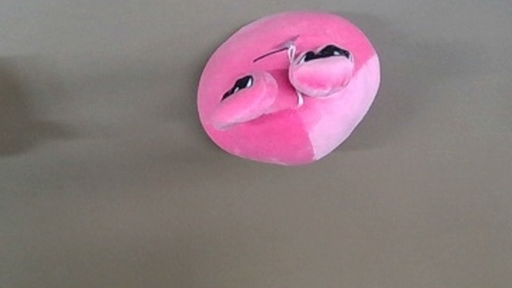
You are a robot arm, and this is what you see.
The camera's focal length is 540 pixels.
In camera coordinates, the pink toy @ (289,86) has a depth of 46.6 cm.
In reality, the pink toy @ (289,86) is 17.6 cm wide.
